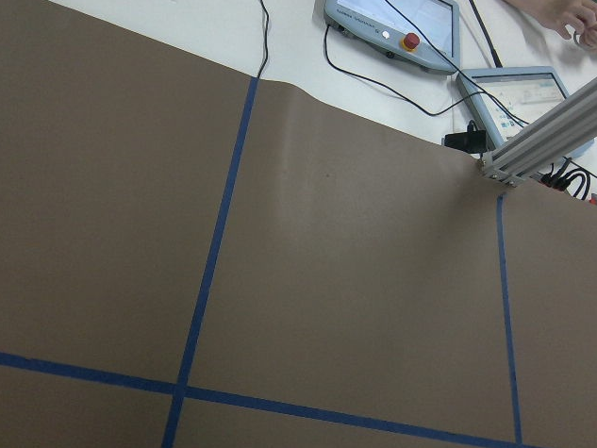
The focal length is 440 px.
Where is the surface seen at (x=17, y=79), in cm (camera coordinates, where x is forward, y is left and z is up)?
(47.0, 30.2, 15.5)

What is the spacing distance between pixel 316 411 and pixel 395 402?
0.095 metres

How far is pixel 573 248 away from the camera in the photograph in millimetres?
684

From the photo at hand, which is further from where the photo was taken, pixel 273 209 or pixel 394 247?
pixel 394 247

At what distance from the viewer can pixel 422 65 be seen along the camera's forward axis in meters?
0.858

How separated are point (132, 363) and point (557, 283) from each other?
0.585 meters

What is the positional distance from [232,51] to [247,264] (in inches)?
16.41

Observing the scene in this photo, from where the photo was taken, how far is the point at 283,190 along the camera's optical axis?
0.535m

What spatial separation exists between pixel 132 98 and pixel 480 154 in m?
0.599

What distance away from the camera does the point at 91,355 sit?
1.293 feet

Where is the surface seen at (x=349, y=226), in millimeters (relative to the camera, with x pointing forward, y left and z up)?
(548, -64, -4)

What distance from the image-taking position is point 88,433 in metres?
0.370

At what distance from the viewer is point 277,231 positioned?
0.510 m

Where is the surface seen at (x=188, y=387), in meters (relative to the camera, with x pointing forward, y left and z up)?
(0.412, 0.104, -0.154)

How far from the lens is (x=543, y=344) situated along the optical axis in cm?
58.7

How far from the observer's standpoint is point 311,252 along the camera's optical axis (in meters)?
0.516

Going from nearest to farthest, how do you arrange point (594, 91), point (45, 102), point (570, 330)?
point (45, 102) → point (594, 91) → point (570, 330)

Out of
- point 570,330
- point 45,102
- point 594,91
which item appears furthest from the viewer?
point 570,330

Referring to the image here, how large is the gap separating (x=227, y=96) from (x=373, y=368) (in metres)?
0.374

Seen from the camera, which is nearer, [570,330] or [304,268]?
[304,268]

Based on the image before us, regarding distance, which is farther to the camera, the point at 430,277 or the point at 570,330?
the point at 570,330

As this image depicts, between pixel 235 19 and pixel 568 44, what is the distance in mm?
908

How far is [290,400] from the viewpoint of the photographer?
0.441m
